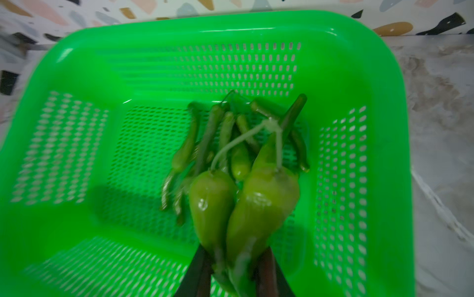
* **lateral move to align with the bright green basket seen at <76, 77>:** left: 20.8 cm
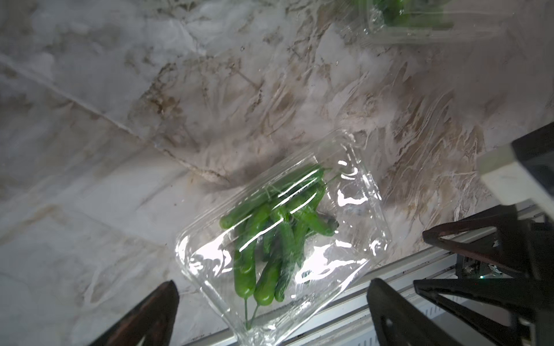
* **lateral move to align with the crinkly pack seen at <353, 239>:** right: 11.1 cm
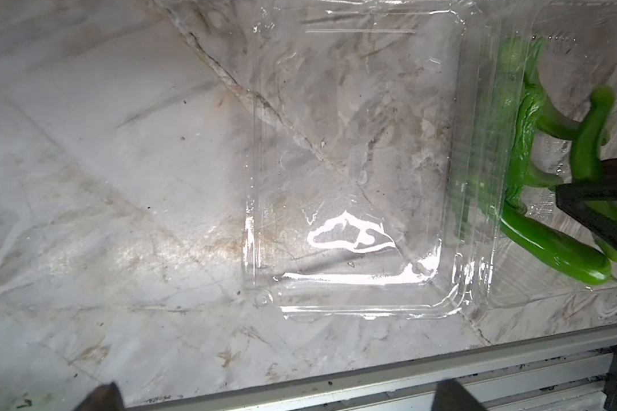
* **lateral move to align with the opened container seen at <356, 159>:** right: 4.8 cm
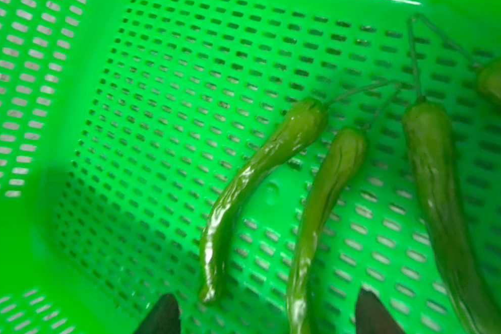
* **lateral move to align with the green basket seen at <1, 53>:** left: 15.2 cm
